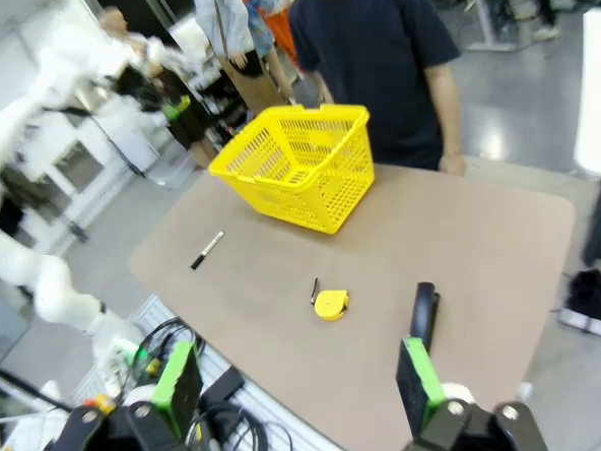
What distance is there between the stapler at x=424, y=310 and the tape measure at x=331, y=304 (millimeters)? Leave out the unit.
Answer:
186
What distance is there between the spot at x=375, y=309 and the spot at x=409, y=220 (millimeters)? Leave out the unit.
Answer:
211
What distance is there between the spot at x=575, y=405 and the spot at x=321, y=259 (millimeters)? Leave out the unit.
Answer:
1156
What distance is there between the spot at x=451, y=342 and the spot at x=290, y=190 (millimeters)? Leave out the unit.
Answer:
400
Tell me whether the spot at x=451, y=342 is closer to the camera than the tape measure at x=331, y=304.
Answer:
Yes
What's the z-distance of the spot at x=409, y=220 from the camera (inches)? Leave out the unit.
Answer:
29.4
